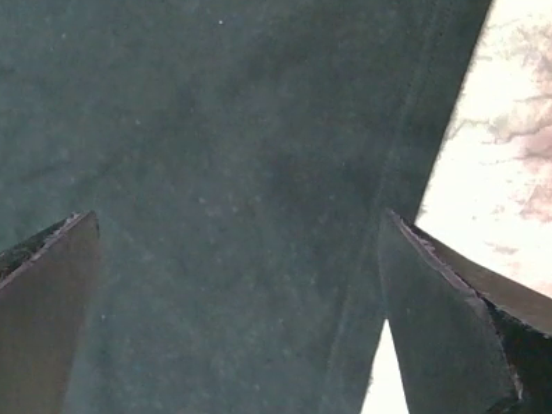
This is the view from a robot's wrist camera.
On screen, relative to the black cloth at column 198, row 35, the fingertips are lower.
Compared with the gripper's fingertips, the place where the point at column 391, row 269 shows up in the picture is lower.
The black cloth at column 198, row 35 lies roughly 4.4in from the fingertips.
